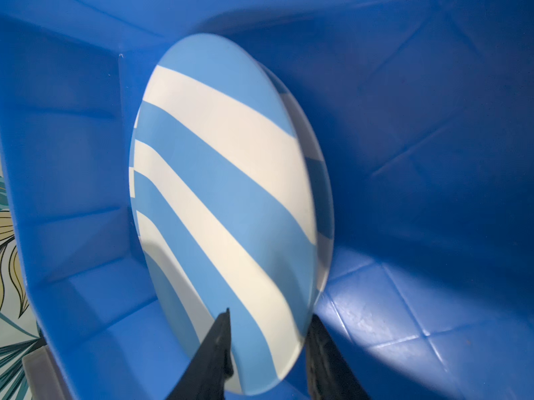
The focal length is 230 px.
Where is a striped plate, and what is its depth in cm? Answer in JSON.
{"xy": [234, 236], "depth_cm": 12.5}
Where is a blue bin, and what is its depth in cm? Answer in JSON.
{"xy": [443, 92], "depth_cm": 8.9}
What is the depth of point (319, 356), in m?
0.070
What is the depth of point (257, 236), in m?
0.110
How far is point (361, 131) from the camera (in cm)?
10.8
